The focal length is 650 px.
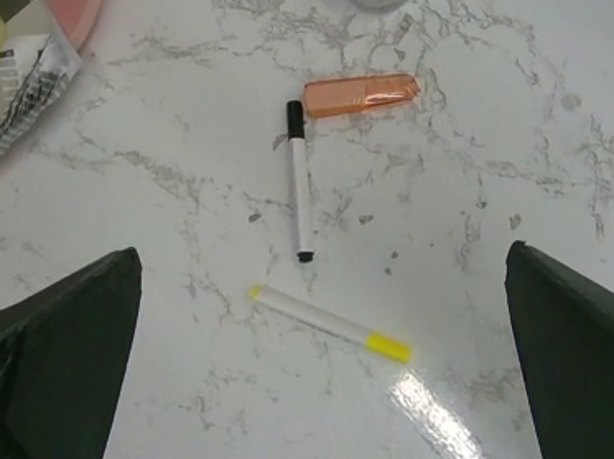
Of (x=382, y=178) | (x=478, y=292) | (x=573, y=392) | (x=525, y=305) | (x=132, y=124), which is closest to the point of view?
(x=573, y=392)

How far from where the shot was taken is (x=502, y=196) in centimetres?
44.4

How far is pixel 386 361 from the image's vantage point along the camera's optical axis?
45.2 centimetres

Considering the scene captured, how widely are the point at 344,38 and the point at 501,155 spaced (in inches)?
5.94

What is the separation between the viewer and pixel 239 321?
0.484 metres

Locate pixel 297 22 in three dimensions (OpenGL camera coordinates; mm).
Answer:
(-8, 166, -505)

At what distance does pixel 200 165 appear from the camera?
511 millimetres

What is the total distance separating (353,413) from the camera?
0.453m

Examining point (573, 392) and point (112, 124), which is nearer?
point (573, 392)

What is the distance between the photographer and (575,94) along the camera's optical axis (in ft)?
1.442

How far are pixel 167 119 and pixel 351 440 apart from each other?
0.932 ft

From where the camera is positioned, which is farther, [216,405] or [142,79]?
[142,79]

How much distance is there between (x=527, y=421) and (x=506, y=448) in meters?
0.022

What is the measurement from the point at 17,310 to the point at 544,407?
0.316 ft

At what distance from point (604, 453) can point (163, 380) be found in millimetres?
432

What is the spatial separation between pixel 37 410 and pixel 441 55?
425 mm

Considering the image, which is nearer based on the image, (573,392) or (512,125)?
(573,392)

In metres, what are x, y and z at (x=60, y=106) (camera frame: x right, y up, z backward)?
(-0.213, 0.107, -0.555)

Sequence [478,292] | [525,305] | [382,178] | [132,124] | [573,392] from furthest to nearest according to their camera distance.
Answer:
[132,124] > [382,178] > [478,292] > [525,305] > [573,392]

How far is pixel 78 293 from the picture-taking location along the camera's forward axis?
11.6cm

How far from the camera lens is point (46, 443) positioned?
0.104 meters

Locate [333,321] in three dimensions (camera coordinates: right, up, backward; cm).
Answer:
(1.9, -6.4, -46.1)

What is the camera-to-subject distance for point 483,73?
1.507 ft
